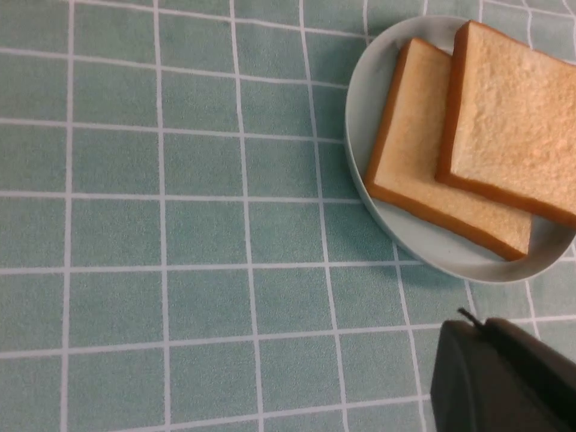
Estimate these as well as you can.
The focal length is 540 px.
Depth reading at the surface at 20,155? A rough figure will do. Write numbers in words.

twenty-seven centimetres

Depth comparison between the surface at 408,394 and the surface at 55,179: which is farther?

the surface at 408,394

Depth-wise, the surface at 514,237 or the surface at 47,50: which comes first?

the surface at 47,50

